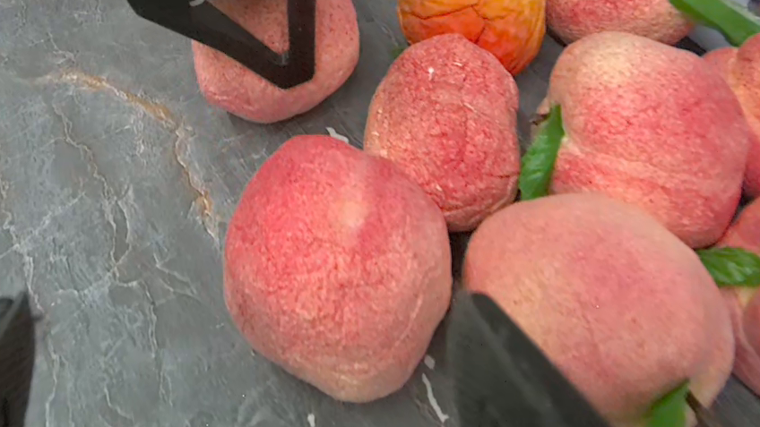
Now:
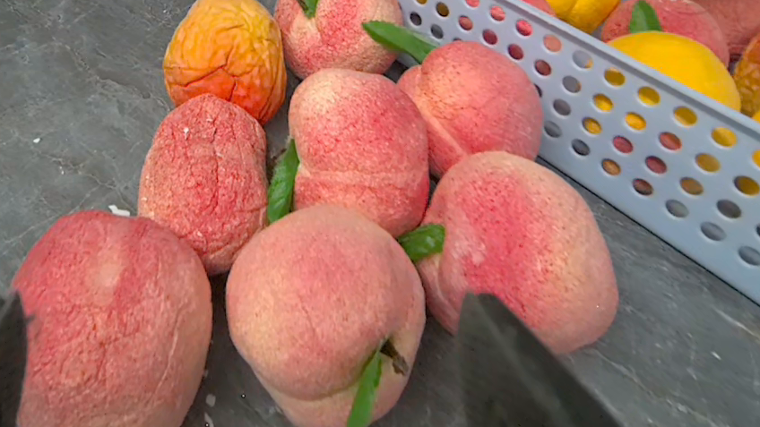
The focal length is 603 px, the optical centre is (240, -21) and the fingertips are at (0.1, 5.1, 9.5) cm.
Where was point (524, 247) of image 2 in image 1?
out of view
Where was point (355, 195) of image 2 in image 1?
[640, 192]
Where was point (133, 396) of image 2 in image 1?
[369, 347]
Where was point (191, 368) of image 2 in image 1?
[427, 333]
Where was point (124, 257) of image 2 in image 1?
[368, 199]
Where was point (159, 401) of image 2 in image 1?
[393, 359]
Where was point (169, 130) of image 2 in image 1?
[411, 66]
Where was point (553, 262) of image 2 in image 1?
out of view
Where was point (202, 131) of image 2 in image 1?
[450, 75]
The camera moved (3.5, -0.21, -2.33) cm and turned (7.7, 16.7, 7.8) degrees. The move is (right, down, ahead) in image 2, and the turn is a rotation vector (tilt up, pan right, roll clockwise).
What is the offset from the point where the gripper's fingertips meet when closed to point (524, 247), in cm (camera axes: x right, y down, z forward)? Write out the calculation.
In image 1: out of view, so can't triangulate
Depth ≈ 21.3 cm
Right of the camera ≈ 10.1 cm
Down from the camera ≈ 8.9 cm
Offset = (right, down, depth) - fingertips = (10.1, 8.9, 21.3) - (0.1, 5.1, 9.5) = (10.0, 3.8, 11.8) cm
Between the fingers? no
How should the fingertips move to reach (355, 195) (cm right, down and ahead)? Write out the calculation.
In image 1: (640, 192)
Lens distortion: small
Without the rotation = (640, 192) rotated by (-7.7, -16.7, -7.8) degrees = (462, 210)
Disparity in x = 462 - 355 = 107 px
Pixels from centre = 462 - 240 = 222 px
Depth = (focal length * move right - pixels from centre * move ahead) / disparity = (603 * 3.5 - 222 * (-2.33)) / 107 = (2110.5 - (-517.26)) / 107 = 2627.76 / 107 = 24.6 cm
Right of the camera ≈ 4.7 cm
Down from the camera ≈ 8.2 cm
Offset = (right, down, depth) - fingertips = (4.7, 8.2, 24.6) - (0.1, 5.1, 9.5) = (4.6, 3.1, 15.1) cm
Between the fingers? no
